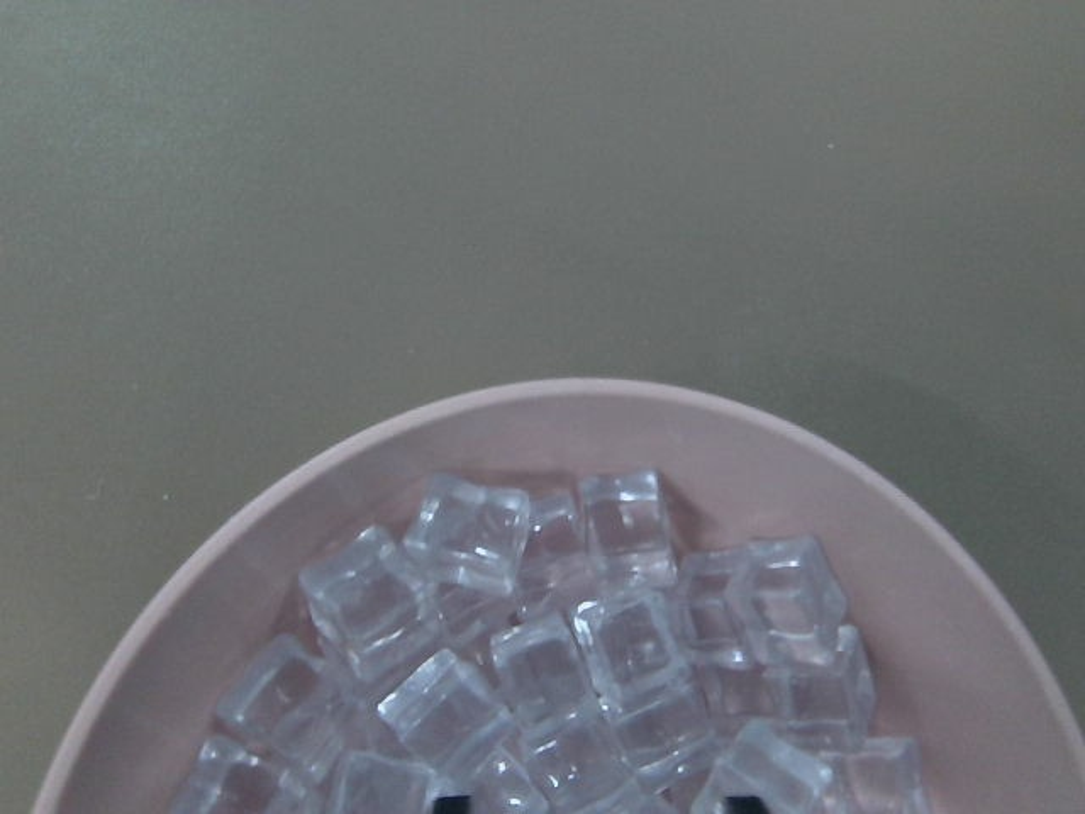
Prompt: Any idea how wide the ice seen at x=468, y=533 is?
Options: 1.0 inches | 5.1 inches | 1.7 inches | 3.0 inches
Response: 1.0 inches

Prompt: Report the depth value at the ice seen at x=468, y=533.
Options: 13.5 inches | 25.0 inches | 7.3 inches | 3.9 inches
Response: 7.3 inches

